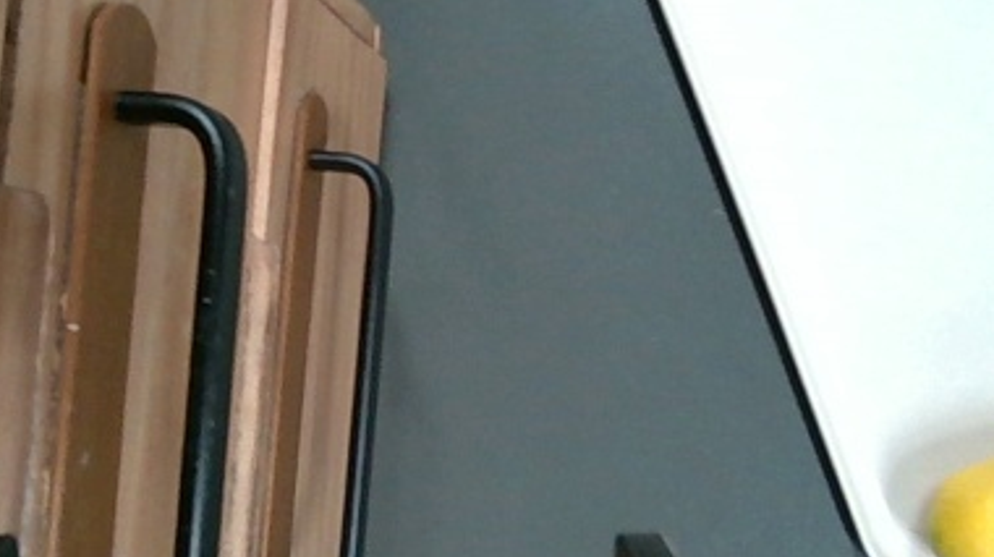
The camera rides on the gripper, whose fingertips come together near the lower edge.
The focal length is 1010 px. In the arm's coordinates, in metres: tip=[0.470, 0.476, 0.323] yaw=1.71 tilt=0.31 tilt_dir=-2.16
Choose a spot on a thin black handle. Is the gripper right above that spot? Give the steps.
Thin black handle: at (207, 443)
Going straight down, the gripper lands at: (520, 367)
Error right in the image ≈ -0.043 m
Error up in the image ≈ 0.006 m (measured parallel to the ground, though from here the point appears below the landing spot)
Image right, in the arm's axes = (cos(yaw), sin(yaw)) = (cos(1.71), sin(1.71)) = (-0.139, 0.990)
Image up, in the arm's axes = (-sin(yaw), cos(yaw)) = (-0.990, -0.139)
Move = error right · image right + error up · image up = -0.043 · (-0.139, 0.990) + 0.006 · (-0.990, -0.139) = (0.000, -0.043) m
Goal = tip + move = (0.470, 0.476) + (0.000, -0.043) = (0.470, 0.433) m
Length of the move = √(0.000² + (-0.043)²) = 0.043 m
Lined up (within 0.02 m)? 0.043 ≥ 0.02, so no
